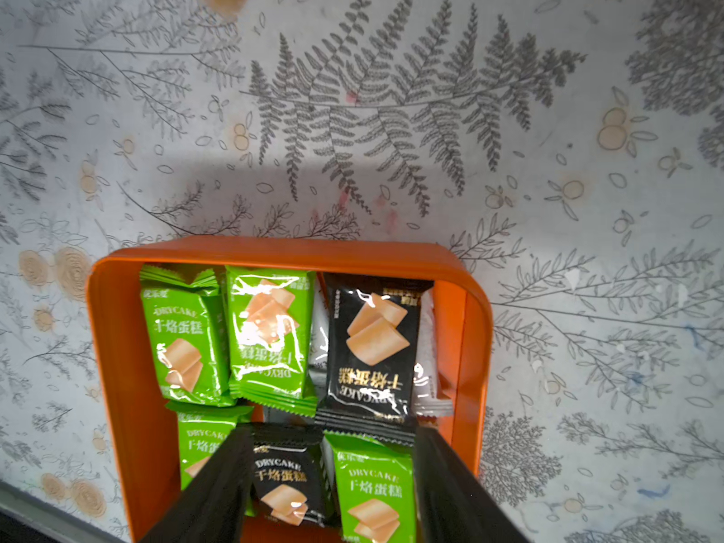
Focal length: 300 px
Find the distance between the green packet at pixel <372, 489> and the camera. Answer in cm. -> Estimated at 17.0 cm.
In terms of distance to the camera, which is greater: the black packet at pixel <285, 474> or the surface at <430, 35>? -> The black packet at pixel <285, 474> is more distant.
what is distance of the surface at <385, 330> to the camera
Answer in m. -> The surface at <385, 330> sits about 0.148 m away.
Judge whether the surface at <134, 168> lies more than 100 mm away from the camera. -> yes
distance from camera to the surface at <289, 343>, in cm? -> Its depth is about 15.3 cm.
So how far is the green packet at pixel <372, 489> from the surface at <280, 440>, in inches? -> 2.2 in or so.
